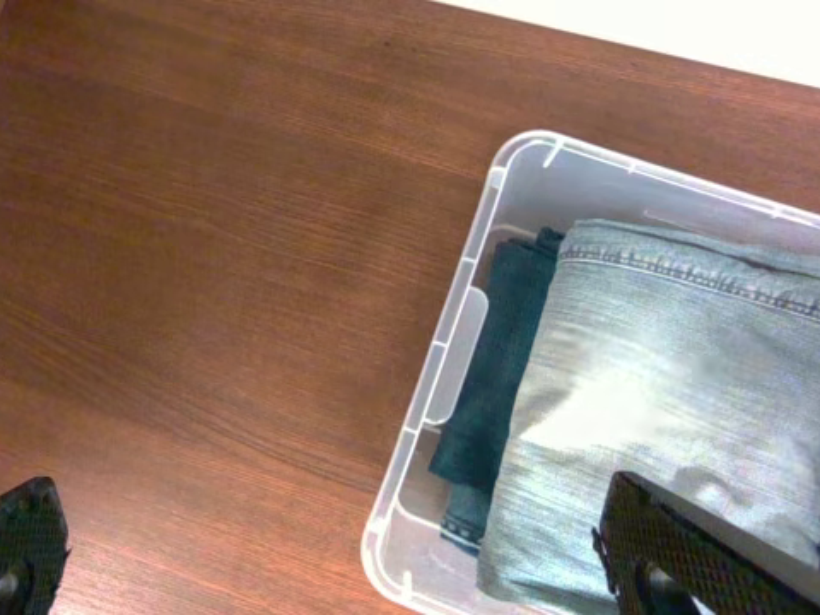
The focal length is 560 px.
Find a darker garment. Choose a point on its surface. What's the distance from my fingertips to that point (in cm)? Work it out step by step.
Where the fingertips would meet: pixel (332, 505), depth: about 9.5 cm
Darker garment: pixel (499, 368), depth: about 37.8 cm
Forward = object depth - fingertip depth = 37.8 - 9.5 = 28.3 cm
Right of the fingertips: about 11.1 cm
Down from the fingertips: about 0.7 cm
Straight-line distance = sqrt(forward^2 + right^2 + down^2) = sqrt(28.3^2 + 11.1^2 + 0.7^2) = 30.4 cm
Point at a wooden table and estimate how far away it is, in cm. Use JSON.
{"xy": [168, 257], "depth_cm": 47.7}
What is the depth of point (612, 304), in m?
0.34
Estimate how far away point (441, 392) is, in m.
0.39
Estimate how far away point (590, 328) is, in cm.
33.9
